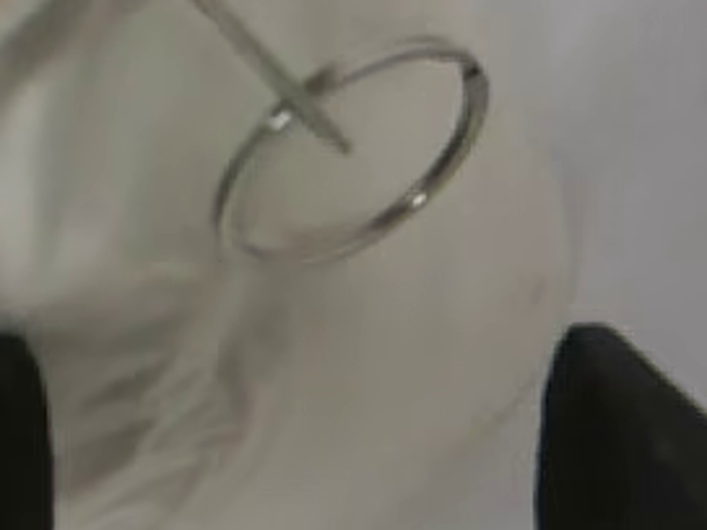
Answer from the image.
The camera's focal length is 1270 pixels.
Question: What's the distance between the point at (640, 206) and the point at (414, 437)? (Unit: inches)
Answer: The distance is about 2.2 in.

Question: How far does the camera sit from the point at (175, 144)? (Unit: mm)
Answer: Maybe 113 mm.

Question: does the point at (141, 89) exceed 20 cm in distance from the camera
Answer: no

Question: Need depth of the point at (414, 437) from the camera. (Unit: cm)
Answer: It's 18.7 cm away.

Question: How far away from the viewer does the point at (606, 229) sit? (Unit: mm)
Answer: Close to 208 mm.

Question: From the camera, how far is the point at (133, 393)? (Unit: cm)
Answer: It's roughly 13.6 cm from the lens.

